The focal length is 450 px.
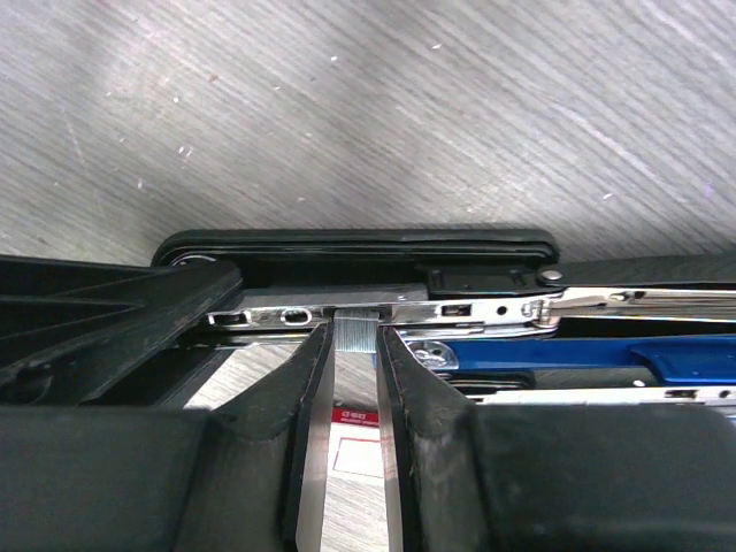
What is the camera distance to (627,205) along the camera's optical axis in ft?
0.531

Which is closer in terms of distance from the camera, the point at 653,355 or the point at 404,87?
the point at 404,87

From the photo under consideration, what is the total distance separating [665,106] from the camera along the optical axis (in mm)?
146

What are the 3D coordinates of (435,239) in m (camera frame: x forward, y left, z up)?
(0.169, -0.027, 0.016)

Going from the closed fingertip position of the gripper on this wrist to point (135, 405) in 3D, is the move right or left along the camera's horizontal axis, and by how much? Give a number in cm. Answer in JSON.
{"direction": "left", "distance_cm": 6.4}

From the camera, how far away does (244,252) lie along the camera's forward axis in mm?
172

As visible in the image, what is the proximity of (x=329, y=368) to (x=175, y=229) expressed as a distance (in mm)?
93

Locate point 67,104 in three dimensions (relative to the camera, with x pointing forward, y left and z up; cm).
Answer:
(15.7, 10.4, 6.2)

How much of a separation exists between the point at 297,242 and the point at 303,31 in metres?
0.071

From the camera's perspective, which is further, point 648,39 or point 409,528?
point 648,39

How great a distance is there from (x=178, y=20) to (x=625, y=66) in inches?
5.62

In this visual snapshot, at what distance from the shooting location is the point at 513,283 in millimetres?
157

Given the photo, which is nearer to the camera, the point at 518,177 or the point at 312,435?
the point at 312,435

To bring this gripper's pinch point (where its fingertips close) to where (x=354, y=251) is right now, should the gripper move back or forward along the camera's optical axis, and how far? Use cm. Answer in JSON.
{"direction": "forward", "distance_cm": 2.0}

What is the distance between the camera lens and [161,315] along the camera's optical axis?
133 millimetres

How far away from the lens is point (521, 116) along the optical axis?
150mm

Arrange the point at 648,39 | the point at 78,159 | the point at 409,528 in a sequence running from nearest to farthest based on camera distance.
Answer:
the point at 409,528
the point at 648,39
the point at 78,159

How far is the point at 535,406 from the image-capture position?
0.034m

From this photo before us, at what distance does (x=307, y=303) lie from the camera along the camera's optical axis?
155 millimetres

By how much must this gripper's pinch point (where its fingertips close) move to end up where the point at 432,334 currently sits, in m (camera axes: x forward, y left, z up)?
(0.014, -0.028, -0.001)

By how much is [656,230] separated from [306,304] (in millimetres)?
131

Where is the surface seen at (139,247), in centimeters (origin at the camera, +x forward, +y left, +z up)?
(18.2, 9.0, 1.4)

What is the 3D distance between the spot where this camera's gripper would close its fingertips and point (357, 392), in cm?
7.0

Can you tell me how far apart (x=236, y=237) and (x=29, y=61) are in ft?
0.293

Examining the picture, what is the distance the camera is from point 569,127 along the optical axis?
0.495ft

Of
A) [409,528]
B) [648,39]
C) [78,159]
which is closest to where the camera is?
[409,528]

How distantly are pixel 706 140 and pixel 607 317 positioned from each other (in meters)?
0.068
